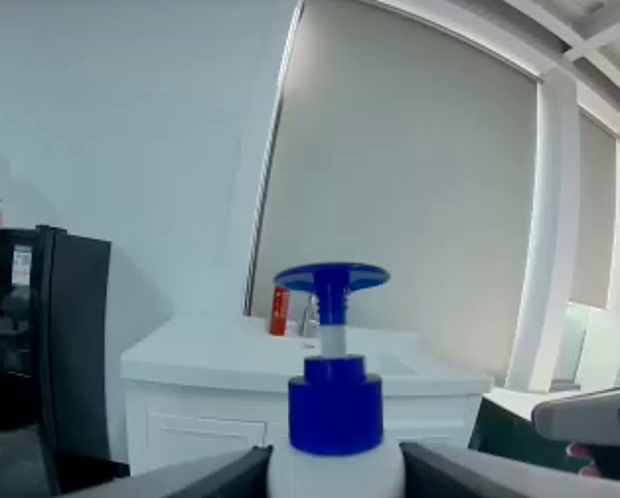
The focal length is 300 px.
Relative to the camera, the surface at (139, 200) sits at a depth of 108 cm.
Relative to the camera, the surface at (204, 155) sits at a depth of 112 cm.
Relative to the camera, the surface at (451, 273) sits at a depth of 145 cm.
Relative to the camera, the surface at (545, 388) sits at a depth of 136 cm.
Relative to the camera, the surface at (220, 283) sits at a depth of 111 cm.
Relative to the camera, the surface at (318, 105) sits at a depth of 136 cm.
